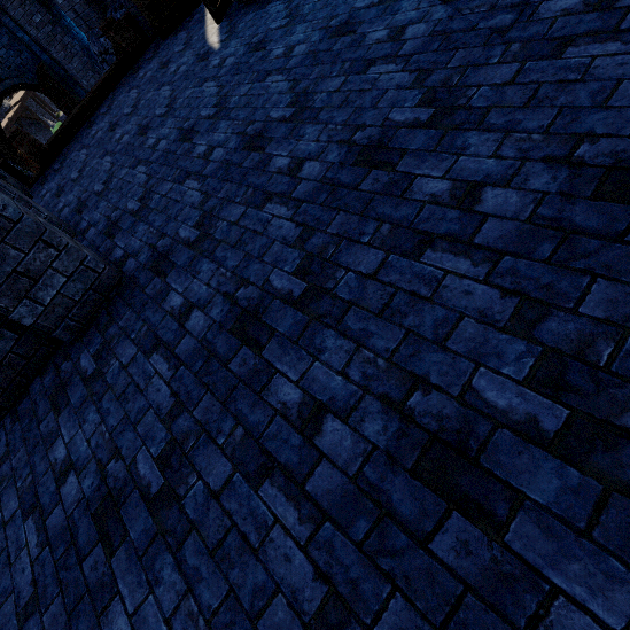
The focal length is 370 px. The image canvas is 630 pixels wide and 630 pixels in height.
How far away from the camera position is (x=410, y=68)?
9.68 ft

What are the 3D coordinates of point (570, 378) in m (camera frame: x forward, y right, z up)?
(1.47, 0.99, -0.25)

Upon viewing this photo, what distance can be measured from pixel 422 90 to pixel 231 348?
7.57ft

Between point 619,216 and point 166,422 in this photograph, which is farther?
point 166,422

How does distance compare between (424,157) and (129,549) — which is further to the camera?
(424,157)

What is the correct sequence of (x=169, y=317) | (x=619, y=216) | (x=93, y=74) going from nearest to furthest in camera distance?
(x=619, y=216) → (x=169, y=317) → (x=93, y=74)

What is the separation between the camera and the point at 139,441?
2433 millimetres

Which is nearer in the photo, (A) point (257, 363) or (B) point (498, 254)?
(B) point (498, 254)

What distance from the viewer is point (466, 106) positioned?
2.45m

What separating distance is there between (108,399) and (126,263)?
5.16 feet

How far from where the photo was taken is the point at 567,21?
238cm

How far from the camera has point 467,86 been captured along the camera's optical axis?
2.54 meters

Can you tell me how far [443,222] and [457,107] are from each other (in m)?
0.95

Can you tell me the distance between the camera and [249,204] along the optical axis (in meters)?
3.15

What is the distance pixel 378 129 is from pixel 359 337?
1707 millimetres

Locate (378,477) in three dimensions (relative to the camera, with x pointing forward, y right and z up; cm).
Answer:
(161, 28, -72)

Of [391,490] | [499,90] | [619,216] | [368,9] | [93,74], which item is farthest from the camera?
[93,74]

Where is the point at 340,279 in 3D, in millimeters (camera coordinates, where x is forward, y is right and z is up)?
(2265, 150, 214)

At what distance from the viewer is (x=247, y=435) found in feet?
6.70

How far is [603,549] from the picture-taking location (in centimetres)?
120

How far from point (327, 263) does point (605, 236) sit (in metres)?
1.38

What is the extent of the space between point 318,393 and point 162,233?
104 inches

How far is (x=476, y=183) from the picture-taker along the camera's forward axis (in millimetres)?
2123
